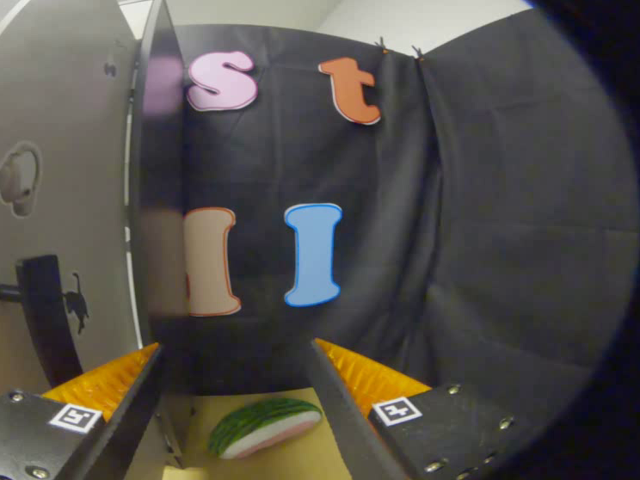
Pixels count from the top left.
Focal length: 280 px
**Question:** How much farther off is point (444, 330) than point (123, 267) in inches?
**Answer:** 22.3 inches

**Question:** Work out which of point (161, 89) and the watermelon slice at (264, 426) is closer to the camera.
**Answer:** point (161, 89)

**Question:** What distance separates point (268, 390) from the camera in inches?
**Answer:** 30.9 inches

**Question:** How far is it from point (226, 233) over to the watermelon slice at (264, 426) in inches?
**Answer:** 21.4 inches

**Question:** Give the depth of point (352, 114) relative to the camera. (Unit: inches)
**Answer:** 29.3 inches

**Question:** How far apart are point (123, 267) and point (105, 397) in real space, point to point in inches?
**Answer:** 9.3 inches

